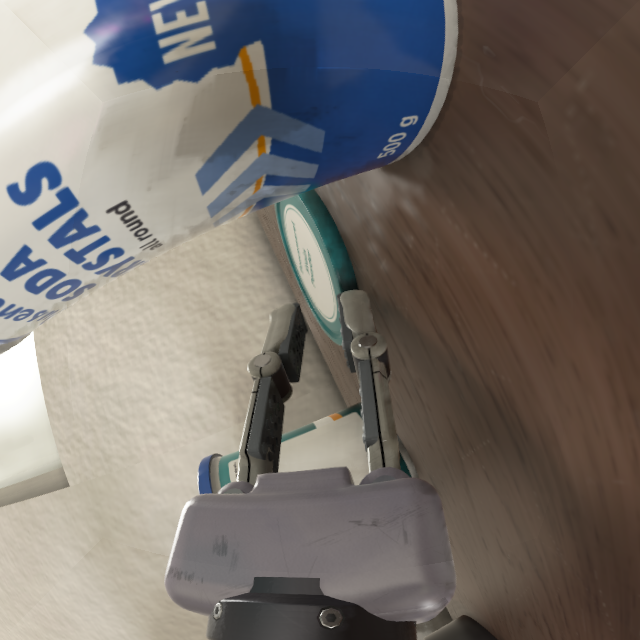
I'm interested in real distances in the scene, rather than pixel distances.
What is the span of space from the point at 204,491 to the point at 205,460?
0.032 metres

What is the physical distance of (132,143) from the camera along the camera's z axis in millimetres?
34

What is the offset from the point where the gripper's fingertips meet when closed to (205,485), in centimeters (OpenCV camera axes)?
(-7.1, 9.6, 4.2)

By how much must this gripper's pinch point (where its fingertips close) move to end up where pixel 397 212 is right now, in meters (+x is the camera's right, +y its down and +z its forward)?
(0.023, -0.038, -0.036)

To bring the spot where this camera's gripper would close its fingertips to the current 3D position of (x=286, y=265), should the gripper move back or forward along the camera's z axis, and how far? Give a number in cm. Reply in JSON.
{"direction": "forward", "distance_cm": 19.4}

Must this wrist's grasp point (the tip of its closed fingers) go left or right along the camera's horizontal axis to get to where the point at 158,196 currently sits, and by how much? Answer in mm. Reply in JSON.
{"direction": "left", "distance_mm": 26}

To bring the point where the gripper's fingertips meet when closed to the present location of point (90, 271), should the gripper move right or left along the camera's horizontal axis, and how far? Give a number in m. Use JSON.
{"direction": "left", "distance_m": 0.045}

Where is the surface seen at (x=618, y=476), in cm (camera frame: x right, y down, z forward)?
(6.3, 3.3, 4.1)

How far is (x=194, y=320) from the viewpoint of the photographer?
1.118 ft

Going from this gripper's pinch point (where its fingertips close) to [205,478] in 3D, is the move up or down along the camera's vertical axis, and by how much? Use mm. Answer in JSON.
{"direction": "down", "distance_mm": 94}

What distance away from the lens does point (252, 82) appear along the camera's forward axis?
35 millimetres

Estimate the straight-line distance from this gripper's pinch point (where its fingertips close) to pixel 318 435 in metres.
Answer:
0.097

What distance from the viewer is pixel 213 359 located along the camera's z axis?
0.330 m

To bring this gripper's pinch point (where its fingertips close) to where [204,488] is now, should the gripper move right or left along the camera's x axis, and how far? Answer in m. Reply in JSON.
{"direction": "left", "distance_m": 0.071}

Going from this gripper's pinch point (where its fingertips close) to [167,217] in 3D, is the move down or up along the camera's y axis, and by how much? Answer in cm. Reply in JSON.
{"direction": "up", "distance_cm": 2.3}

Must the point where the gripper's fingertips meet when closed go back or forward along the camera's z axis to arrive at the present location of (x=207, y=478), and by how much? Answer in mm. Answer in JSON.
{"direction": "forward", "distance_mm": 47}

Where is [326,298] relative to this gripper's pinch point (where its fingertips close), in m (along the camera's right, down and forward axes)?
(0.003, -0.018, 0.061)

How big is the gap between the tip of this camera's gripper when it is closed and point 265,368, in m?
0.033

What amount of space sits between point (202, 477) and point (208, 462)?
0.050ft
